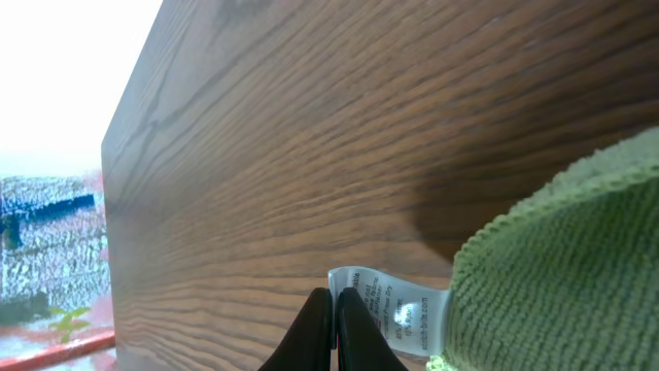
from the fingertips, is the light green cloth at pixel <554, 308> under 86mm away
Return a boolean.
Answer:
true
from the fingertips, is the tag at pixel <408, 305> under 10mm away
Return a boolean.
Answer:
false
